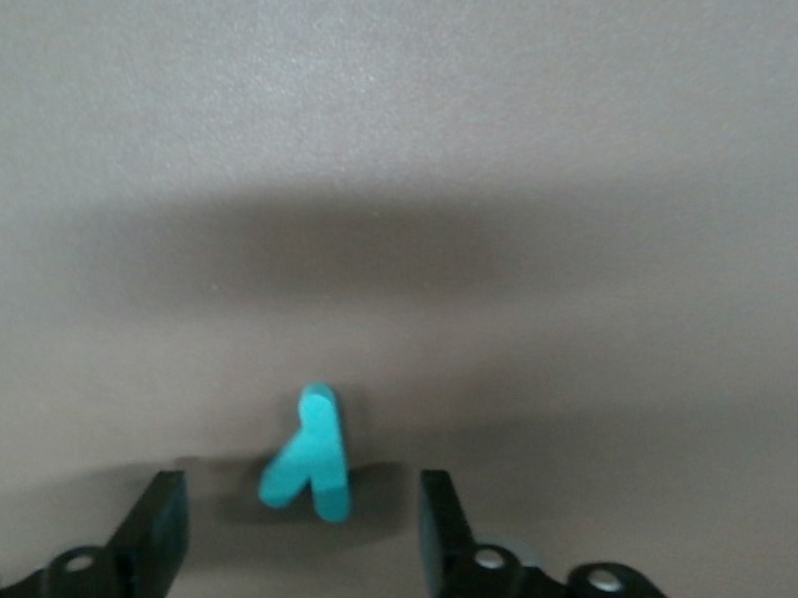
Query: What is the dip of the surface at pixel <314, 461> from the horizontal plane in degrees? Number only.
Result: 5
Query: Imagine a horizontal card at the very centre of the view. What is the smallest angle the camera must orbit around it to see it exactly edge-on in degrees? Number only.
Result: 77
